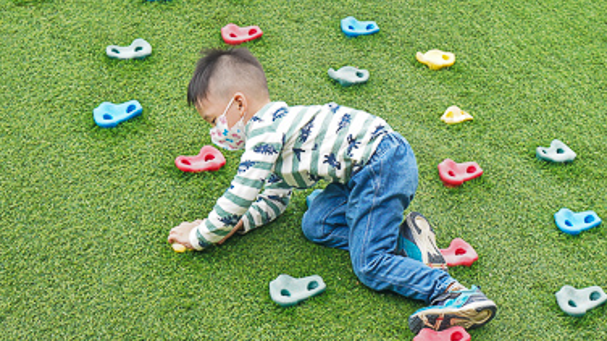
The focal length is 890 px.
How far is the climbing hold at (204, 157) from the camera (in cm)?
351.2
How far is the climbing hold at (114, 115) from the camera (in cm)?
369.3
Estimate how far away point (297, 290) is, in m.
2.980
